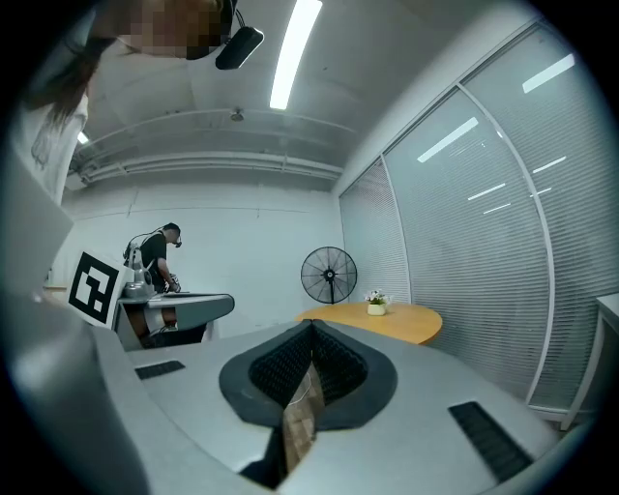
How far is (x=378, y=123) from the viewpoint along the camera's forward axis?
1.480 metres

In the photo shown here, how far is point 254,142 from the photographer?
7.617 ft

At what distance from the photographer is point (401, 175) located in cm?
129.0

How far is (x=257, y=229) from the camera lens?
2225 mm

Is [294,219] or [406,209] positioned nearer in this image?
[406,209]

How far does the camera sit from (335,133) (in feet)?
7.717

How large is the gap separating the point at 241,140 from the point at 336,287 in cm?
309.0

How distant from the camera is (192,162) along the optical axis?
164.9 cm

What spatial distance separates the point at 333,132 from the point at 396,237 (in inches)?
90.59

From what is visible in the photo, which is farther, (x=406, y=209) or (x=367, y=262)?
(x=367, y=262)

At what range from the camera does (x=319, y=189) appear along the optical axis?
9.016 feet

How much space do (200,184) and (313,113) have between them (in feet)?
7.461

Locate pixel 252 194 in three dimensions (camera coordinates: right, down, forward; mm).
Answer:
(-1020, -886, 2316)

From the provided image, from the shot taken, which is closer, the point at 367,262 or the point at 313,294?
the point at 367,262

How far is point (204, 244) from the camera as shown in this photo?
1.923 metres

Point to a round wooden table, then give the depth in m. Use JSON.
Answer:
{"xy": [387, 320], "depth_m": 0.801}

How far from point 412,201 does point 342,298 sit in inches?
58.36

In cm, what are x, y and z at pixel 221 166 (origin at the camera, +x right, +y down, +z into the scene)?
(-142.6, -124.4, 189.2)
